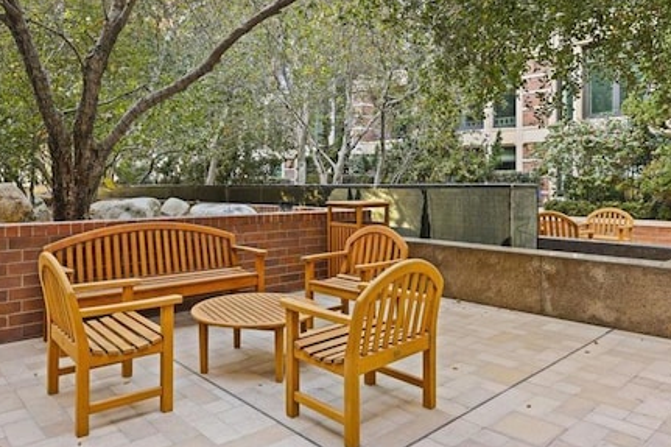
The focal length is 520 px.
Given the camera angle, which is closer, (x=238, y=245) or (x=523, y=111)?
(x=238, y=245)

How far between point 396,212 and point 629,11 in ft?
12.1

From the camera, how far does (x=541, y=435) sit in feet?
10.0

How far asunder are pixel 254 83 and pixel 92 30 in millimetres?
5237

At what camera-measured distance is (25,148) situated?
8345 millimetres

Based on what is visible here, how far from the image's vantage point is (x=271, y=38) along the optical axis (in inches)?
423

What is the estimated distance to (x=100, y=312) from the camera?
9.95 ft

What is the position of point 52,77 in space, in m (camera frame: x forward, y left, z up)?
(8.13, 4.63, 2.39)

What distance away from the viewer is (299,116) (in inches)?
517

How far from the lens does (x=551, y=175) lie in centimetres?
1345

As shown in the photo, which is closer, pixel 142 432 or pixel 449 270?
pixel 142 432

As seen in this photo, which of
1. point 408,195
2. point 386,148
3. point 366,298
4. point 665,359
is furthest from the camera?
point 386,148

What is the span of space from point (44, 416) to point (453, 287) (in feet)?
14.7

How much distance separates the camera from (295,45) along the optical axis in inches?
473

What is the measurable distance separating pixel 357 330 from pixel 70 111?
7.04 meters

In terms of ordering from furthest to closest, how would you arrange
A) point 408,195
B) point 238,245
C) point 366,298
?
1. point 408,195
2. point 238,245
3. point 366,298

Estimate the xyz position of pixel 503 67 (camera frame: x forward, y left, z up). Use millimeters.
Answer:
(5613, -1793, 1679)

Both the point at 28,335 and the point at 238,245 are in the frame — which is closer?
the point at 28,335

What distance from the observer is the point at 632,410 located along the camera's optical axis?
134 inches

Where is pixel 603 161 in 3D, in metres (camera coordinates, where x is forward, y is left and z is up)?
(12.31, -6.12, 1.46)

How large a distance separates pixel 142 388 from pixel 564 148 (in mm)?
11924

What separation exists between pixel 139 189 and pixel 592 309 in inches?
561

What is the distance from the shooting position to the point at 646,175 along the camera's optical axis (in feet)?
37.3
